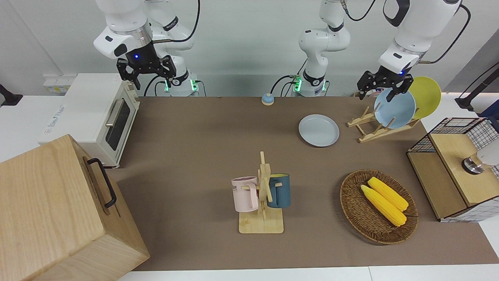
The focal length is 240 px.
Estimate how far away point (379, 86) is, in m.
0.742
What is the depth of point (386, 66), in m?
0.629
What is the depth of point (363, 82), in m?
0.740
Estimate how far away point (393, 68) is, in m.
0.618
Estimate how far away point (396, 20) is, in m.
0.613
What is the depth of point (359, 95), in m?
0.794
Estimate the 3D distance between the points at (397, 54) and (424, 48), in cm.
6.1
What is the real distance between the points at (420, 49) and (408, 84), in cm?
15.6
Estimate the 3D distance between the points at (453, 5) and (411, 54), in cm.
12.3
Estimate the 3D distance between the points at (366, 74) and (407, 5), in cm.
20.0
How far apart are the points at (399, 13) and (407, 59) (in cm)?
11.6
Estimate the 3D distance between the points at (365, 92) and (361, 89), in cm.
2.0
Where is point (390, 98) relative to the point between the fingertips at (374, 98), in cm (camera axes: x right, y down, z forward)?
4.4, 0.2, -1.9
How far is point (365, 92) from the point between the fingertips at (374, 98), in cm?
6.0
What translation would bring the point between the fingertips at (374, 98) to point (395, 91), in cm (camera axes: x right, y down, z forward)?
4.1, -1.5, -5.0
